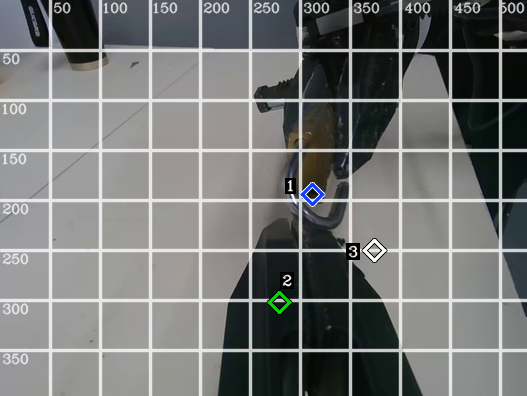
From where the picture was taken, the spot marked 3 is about 8.6 inches away.
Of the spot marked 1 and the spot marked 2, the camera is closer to the spot marked 2.
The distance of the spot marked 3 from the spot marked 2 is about 6.8 inches.
